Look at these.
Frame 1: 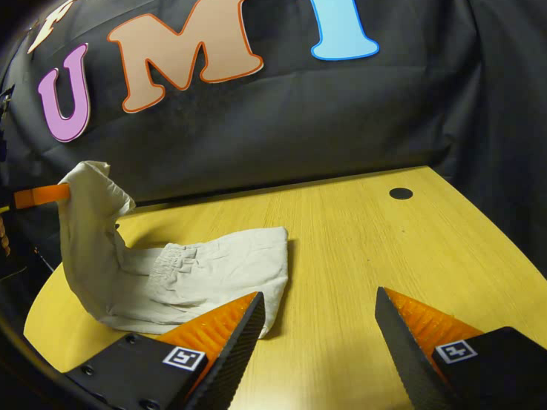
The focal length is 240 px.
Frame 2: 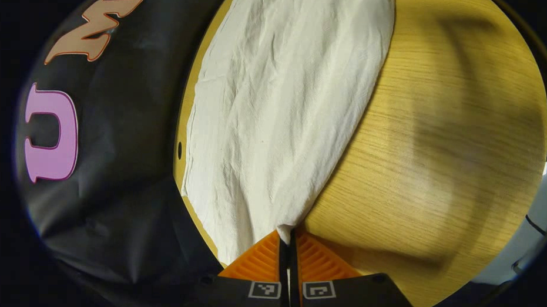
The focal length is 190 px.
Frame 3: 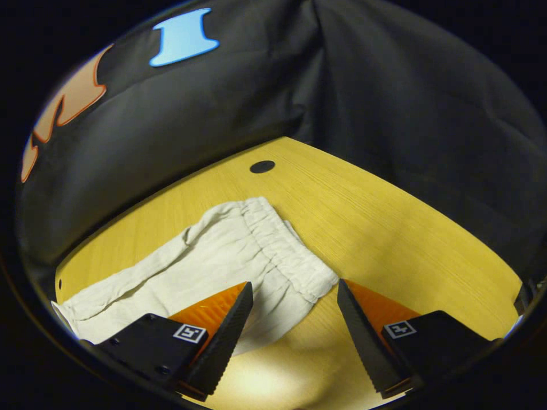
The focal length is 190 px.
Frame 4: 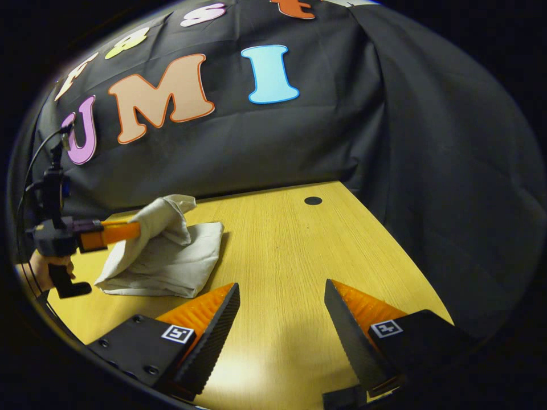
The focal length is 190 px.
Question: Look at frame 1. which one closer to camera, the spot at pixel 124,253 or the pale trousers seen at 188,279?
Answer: pale trousers seen at 188,279

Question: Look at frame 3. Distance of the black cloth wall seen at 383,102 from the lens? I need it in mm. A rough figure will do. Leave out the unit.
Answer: 436

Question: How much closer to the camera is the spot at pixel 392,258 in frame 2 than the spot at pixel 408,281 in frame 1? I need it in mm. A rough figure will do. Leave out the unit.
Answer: 212

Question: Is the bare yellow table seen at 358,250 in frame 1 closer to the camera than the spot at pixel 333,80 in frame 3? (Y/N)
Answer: Y.

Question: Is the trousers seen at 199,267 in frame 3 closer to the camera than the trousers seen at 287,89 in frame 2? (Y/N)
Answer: N.

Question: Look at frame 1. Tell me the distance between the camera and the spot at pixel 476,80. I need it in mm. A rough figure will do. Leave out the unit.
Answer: 405

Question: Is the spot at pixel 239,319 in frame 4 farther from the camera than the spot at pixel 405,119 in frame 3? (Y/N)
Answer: N.

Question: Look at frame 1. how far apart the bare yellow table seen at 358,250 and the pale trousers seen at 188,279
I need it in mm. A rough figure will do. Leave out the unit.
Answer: 299

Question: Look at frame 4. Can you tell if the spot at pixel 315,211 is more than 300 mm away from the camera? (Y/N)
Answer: Y.

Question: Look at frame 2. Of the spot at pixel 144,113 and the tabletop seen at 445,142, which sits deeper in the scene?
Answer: spot at pixel 144,113

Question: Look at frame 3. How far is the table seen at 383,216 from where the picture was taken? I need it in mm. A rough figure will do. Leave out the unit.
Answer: 210

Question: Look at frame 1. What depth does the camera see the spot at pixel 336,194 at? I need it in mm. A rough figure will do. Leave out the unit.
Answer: 563

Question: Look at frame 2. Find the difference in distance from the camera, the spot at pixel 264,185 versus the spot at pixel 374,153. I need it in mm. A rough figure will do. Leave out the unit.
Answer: 59

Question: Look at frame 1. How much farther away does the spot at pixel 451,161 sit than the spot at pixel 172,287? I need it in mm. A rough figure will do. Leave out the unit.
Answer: 193

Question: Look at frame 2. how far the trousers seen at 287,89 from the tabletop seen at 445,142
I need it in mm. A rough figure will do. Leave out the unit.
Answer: 107

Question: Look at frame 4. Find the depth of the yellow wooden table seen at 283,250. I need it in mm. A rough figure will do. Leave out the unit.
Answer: 387

